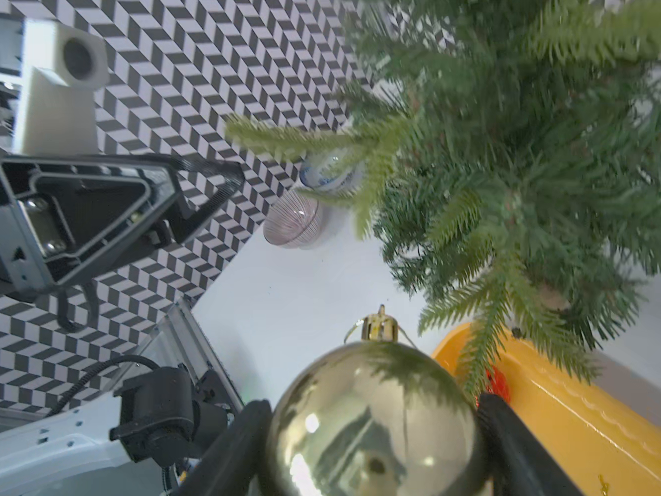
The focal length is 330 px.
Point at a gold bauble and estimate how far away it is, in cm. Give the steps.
Pixel: (374, 441)
Edge pixels: (270, 427), (477, 427)
Size in the image = 477 − 270 = 207 px
Actual size ≈ 4.5 cm
Depth = focal length × actual size / size in the image = 330 × 4.5 / 207 = 7.2 cm
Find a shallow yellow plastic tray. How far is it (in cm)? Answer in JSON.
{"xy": [595, 437], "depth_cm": 29.0}
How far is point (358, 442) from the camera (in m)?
0.07
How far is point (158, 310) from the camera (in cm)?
68.0
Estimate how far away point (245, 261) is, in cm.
62.1
